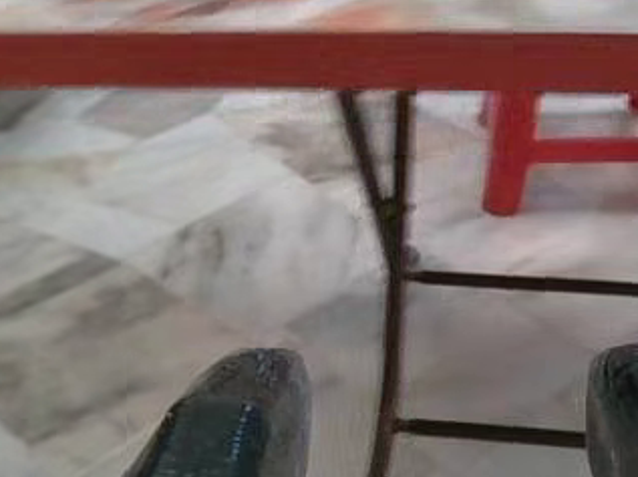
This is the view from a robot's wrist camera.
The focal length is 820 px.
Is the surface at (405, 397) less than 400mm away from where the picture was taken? No.
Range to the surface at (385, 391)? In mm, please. Roughly 822mm.
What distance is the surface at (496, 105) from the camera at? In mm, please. Roughly 1234mm.
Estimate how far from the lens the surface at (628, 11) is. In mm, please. Roughly 215mm.
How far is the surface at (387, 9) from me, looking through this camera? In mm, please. Roughly 234mm.
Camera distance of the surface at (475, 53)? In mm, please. Roughly 222mm.
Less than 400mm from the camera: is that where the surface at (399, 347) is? No.
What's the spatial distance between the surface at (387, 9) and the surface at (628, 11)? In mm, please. Roughly 66mm.
